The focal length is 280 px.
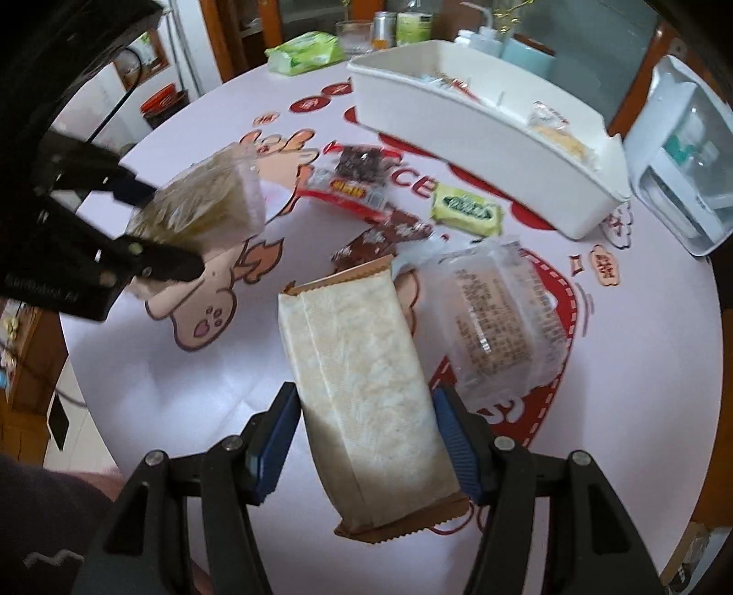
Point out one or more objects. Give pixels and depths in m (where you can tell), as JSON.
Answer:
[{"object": "clear wrapped cake", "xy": [500, 320]}, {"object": "pale rice-cracker packet", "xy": [367, 399], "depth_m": 0.109}]

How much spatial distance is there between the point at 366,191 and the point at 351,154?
0.05 metres

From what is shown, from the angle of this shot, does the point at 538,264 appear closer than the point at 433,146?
Yes

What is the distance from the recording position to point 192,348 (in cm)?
19.2

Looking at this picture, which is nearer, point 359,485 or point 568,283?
point 359,485

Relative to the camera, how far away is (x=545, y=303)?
163 mm

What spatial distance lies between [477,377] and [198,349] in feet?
0.66

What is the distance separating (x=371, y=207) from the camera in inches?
8.90

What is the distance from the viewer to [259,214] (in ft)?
0.43

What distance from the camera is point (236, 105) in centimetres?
33.5

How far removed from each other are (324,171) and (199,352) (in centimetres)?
19.1

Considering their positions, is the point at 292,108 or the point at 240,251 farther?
the point at 292,108

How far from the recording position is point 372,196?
0.23 m

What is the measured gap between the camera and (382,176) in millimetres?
239

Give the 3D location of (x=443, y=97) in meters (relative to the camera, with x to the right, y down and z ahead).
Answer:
(0.069, -0.197, 0.189)

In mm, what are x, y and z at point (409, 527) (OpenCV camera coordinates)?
(18, 90, 93)

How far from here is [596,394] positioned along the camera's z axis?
176mm

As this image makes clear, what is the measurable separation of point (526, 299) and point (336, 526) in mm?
198
